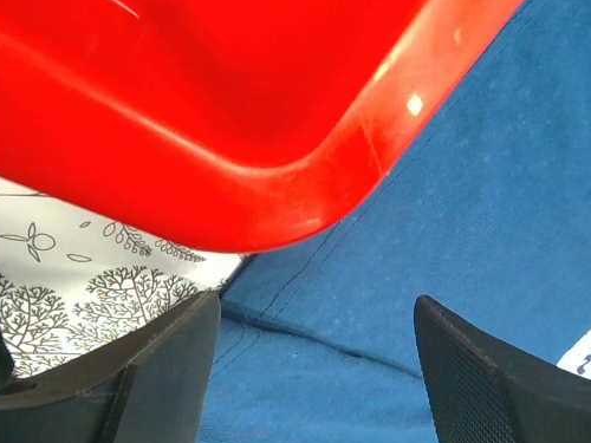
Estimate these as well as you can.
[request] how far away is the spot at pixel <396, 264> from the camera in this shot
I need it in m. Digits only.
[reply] 0.195
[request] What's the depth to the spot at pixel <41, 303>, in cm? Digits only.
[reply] 14.4
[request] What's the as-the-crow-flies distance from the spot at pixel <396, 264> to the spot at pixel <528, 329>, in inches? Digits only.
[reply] 5.3
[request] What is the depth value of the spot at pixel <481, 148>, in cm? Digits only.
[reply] 17.8
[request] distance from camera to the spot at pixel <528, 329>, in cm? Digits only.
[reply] 27.2
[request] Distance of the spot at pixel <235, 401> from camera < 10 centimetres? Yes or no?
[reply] No
